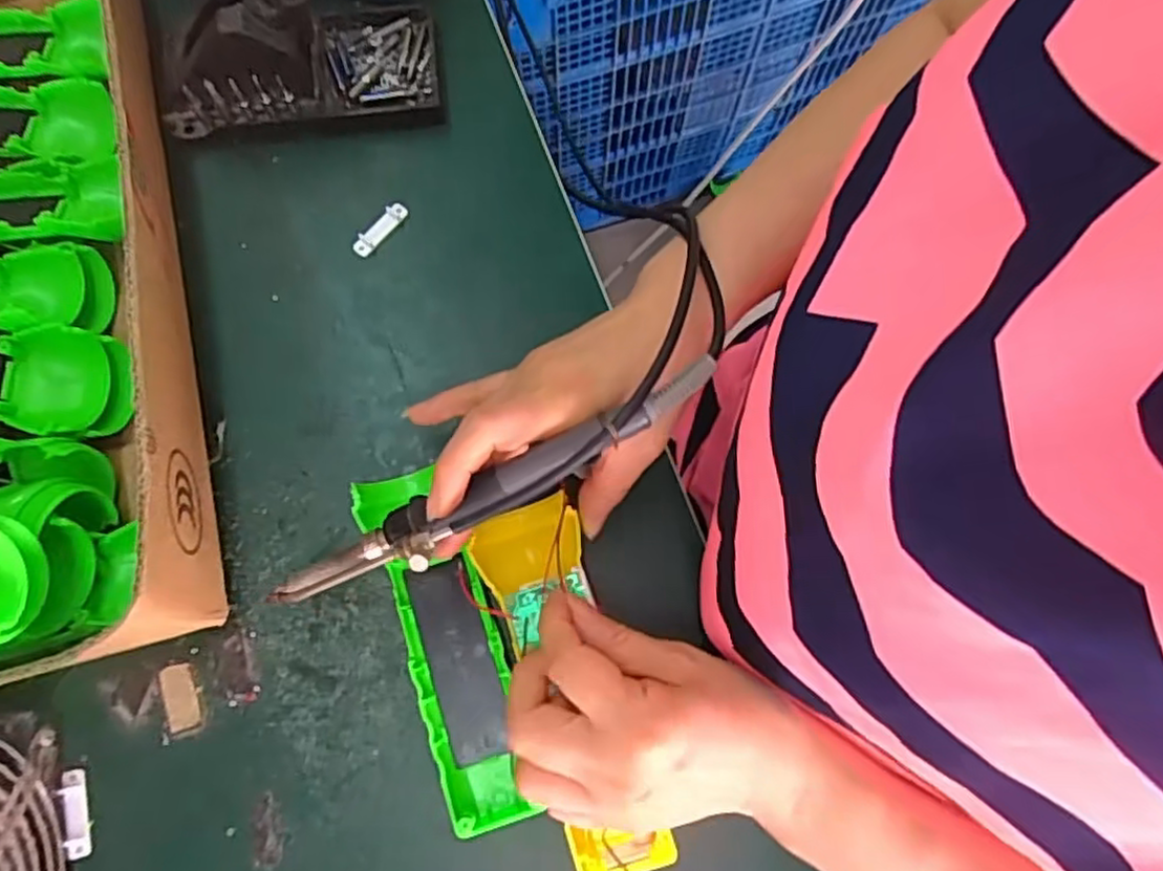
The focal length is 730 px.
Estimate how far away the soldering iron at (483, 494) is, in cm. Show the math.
Edge pixels: (272, 600), (707, 381)
Real size across the view ~ 18.9 cm
Size in the image = sqrt((707 - 272)**2 + (600 - 381)**2) = 487 px
Distance from the camera = focal length * real size / size in the image = 730 * 18.9 / 487 = 28.3 cm
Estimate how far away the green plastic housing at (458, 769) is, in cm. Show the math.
Edge pixels: (396, 476), (508, 826)
Real size across the view ~ 17.1 cm
Size in the image = sqrt((508 - 396)**2 + (826 - 476)**2) = 367 px
Distance from the camera = focal length * real size / size in the image = 730 * 17.1 / 367 = 34.0 cm
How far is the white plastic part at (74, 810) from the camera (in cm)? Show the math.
Edge pixels: (69, 769), (80, 861)
Real size across the view ~ 4.2 cm
Size in the image = sqrt((80 - 69)**2 + (861 - 769)**2) = 93 px
Distance from the camera = focal length * real size / size in the image = 730 * 4.2 / 93 = 33.0 cm
